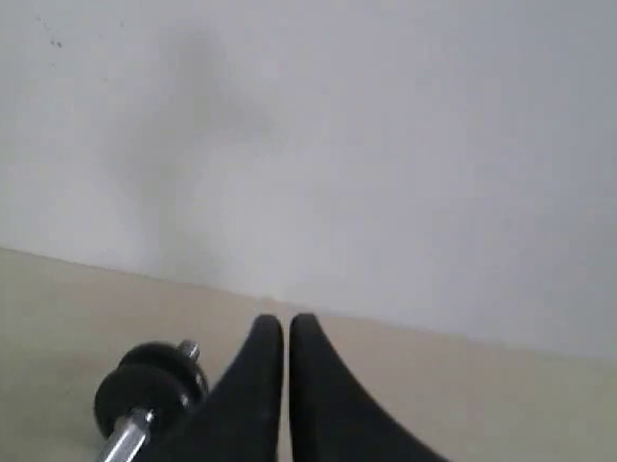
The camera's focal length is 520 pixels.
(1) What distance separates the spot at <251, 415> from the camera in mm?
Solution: 77 millimetres.
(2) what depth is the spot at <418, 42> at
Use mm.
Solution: 506 millimetres.
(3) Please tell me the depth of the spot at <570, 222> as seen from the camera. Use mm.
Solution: 556 millimetres.
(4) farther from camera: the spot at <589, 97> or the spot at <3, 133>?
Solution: The spot at <3, 133>.
